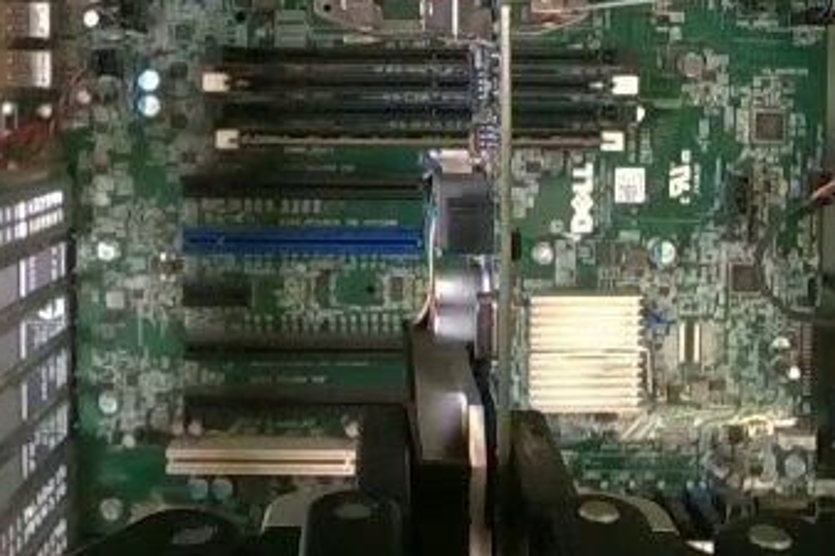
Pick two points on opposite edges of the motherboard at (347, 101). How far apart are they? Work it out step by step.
Actual size ≈ 28.2 cm
Endpoints: (71, 115), (824, 77)
Size in the image = √((824 − 71)² + (115 − 77)²) = 754 px
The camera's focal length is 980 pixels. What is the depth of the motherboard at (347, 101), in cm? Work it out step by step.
Distance = focal length × actual size ÷ size in the image = 980 × 28.2 ÷ 754 = 36.7 cm
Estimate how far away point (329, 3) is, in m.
0.361
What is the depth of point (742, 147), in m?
0.363
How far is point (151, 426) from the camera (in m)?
0.370
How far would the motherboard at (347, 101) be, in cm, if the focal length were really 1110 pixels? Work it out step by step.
Distance = focal length × actual size ÷ size in the image = 1110 × 28.2 ÷ 754 = 41.5 cm
